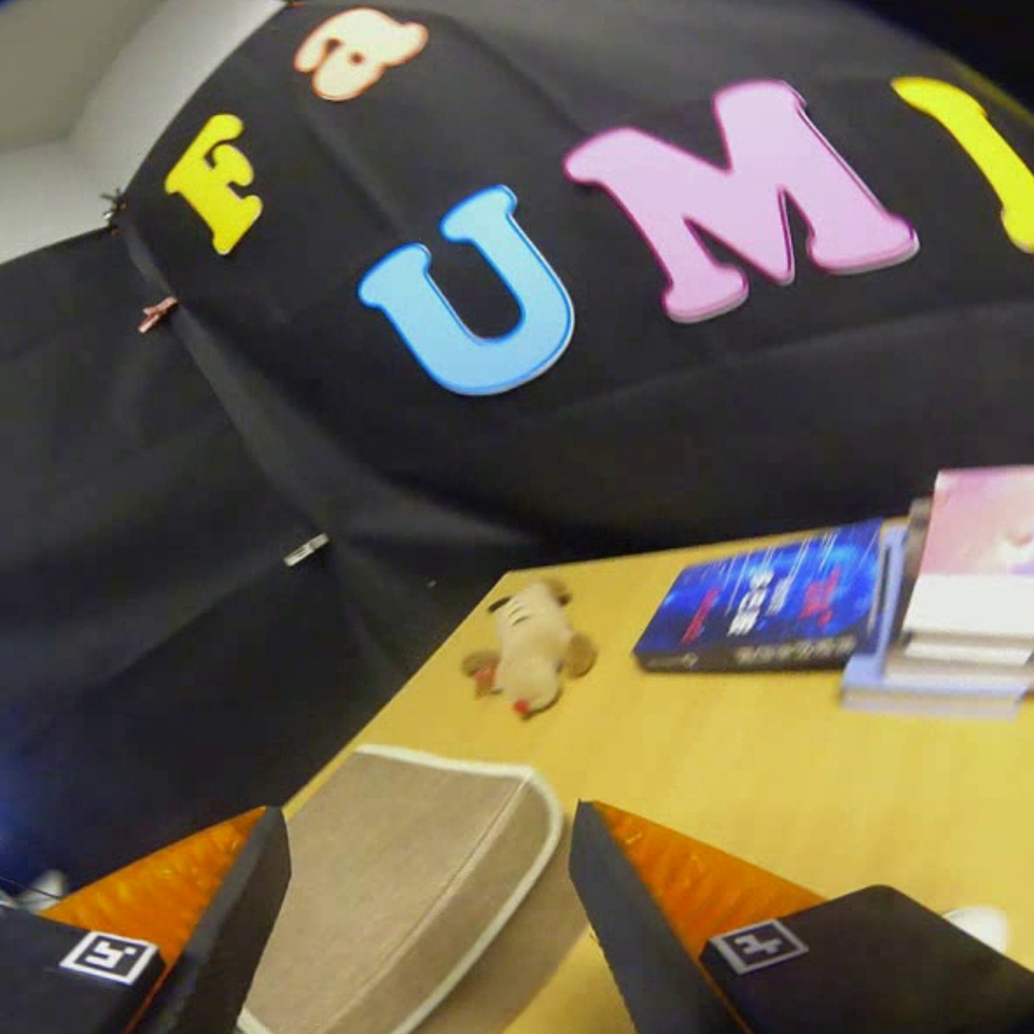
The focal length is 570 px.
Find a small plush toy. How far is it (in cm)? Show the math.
Pixel: (538, 641)
Opposite edges: (475, 678), (571, 628)
Apparent span = √((571 - 475)² + (678 - 628)²) = 108 px
Real span ≈ 13.9 cm
Distance from the camera = focal length · real span / apparent span = 570 · 13.9 / 108 = 73.4 cm
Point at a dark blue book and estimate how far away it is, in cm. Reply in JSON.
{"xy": [764, 610], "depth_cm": 50.7}
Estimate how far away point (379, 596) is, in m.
1.29
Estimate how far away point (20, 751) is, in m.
0.81
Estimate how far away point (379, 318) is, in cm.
88.4
